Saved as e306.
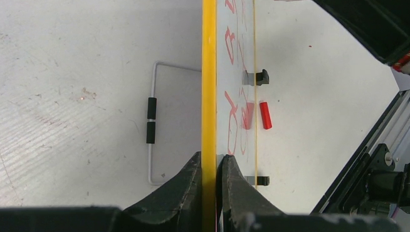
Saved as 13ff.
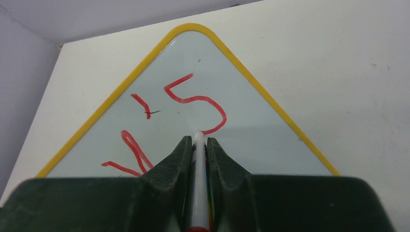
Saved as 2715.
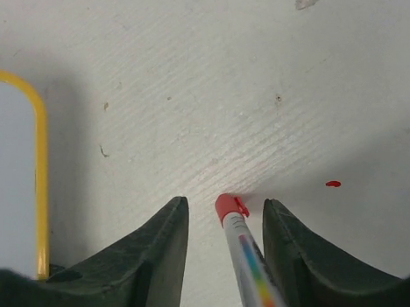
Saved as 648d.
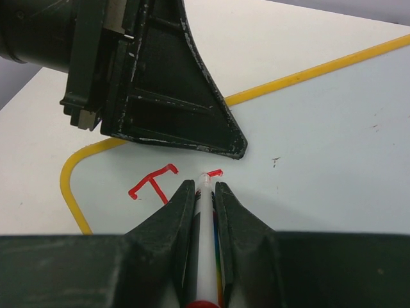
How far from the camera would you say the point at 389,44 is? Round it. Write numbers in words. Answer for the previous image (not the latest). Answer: Eighteen centimetres.
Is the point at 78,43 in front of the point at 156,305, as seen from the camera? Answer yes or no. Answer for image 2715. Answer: No.
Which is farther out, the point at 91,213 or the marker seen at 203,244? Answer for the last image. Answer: The point at 91,213.
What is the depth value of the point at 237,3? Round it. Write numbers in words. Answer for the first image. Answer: Twenty centimetres.
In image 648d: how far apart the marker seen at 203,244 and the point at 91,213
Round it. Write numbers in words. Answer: Eleven centimetres.
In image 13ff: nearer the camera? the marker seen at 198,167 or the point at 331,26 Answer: The marker seen at 198,167.
